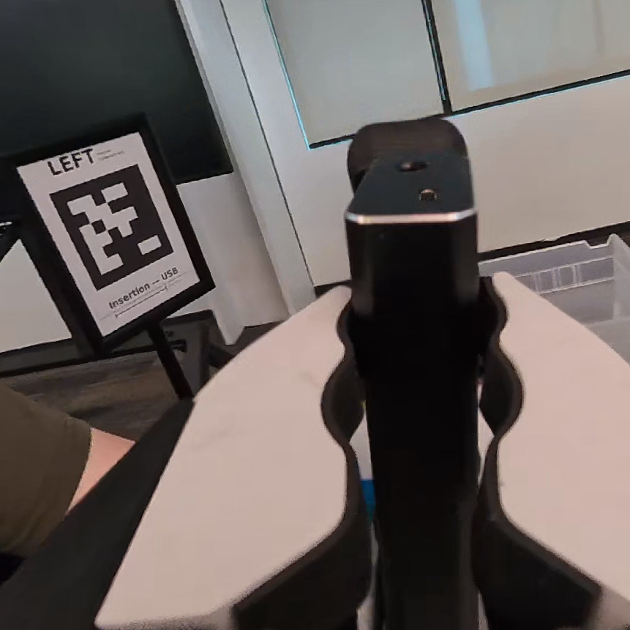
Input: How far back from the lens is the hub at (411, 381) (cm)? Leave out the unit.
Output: 11.9
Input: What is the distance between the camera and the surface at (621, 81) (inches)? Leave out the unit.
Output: 99.7
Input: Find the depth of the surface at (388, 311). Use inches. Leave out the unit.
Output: 4.5
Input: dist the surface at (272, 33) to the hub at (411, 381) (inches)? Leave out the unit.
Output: 116.9
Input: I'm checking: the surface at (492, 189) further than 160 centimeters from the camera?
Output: Yes
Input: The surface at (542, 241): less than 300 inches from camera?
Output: Yes
